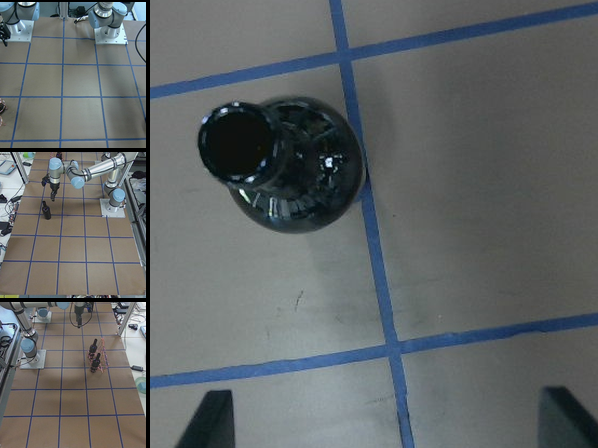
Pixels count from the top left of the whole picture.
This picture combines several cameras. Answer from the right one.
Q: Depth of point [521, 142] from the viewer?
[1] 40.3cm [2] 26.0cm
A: [1] 40.3cm
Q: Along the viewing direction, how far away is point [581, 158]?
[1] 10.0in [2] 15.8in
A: [2] 15.8in
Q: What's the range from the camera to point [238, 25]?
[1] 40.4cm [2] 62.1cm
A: [1] 40.4cm
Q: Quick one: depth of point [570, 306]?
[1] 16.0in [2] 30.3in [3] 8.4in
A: [1] 16.0in
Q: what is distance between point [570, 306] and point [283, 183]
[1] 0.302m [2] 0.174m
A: [1] 0.302m
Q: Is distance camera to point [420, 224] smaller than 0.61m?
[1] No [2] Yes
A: [2] Yes
